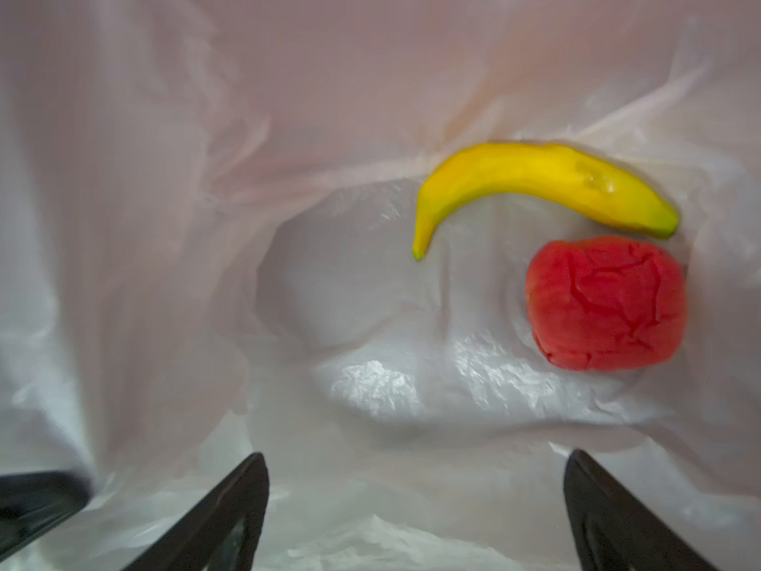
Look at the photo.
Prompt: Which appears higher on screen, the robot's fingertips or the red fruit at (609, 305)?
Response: The red fruit at (609, 305)

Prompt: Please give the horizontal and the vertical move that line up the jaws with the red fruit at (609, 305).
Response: Right 9.7cm, then up 0.8cm

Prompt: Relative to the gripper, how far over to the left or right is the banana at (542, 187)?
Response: Right 8.3cm

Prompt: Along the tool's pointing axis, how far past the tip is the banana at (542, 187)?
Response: 15.6cm

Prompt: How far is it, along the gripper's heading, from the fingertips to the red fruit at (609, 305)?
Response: 8.1cm

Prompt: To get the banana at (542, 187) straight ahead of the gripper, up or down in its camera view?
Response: Up

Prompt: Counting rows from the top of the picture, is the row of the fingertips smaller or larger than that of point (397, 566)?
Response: Smaller

